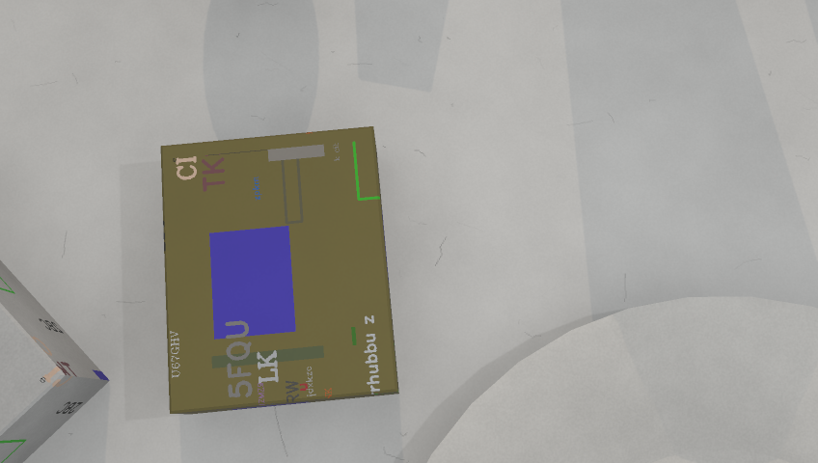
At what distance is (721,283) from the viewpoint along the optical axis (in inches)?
11.72

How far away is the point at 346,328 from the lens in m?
0.27

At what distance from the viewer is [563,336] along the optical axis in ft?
0.91

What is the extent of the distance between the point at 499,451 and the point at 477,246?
0.07m

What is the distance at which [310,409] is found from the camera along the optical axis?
289 mm

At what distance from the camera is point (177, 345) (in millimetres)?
265

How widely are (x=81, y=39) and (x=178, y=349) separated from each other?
0.13m

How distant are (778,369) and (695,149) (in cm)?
8.4

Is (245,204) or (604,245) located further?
(604,245)

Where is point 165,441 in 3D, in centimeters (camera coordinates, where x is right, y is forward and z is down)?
(-8.3, 28.7, 7.2)

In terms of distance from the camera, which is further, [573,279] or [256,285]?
[573,279]

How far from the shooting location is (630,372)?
0.28m

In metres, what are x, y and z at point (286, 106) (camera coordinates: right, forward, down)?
(-0.045, 0.313, -0.047)

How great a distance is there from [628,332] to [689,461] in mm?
48

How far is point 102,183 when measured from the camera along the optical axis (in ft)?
1.00

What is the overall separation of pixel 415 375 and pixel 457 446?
3.2 centimetres

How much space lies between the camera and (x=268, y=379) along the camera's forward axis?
0.862 feet

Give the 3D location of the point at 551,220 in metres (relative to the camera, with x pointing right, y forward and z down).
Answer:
(0.051, 0.303, -0.004)

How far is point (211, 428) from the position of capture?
28.7 cm

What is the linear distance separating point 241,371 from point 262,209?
0.05 meters

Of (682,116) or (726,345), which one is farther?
(682,116)
